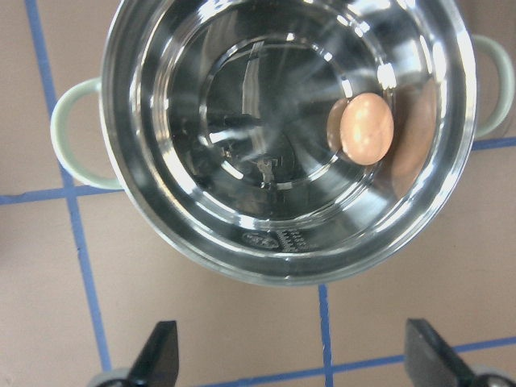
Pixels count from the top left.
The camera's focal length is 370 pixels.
(1) How close are the fingertips to the egg at (366, 121), distance-wise?
a. 187 mm b. 374 mm
Solution: a
(2) Determine the left-right offset of the pot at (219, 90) from the fingertips.
a. left: 46 mm b. right: 46 mm
Solution: a
(3) Along the gripper's pointing direction, how far is the fingertip plane from the pot?
a. 57 mm b. 97 mm c. 164 mm
Solution: c
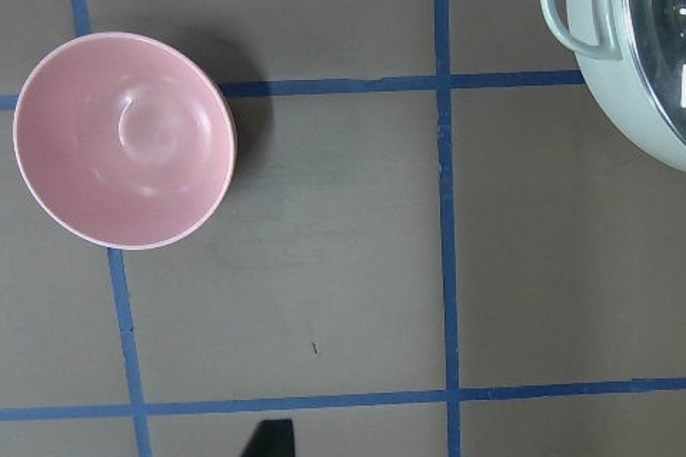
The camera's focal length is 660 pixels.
(4) How close are the fingertips to the small pink bowl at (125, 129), distance-wise?
a. 382 mm b. 620 mm c. 236 mm d. 146 mm
Solution: a
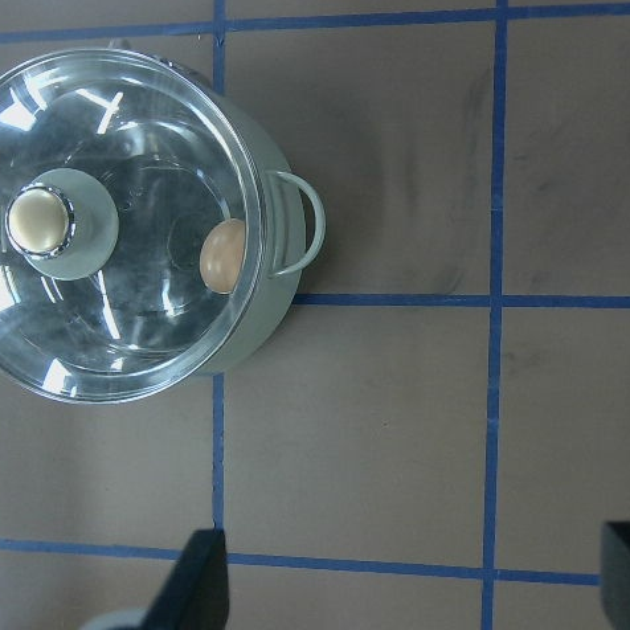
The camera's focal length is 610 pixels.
(5) How close are the fingertips to the beige knob at (37, 216), distance-wise?
a. 550 mm b. 305 mm c. 169 mm
Solution: b
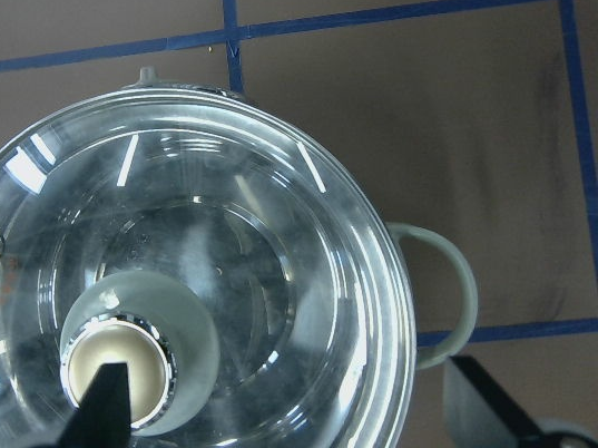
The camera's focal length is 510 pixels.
(6) How close are the fingertips to the lid at (170, 200), distance-wise?
a. 94 mm b. 182 mm c. 49 mm
Solution: b
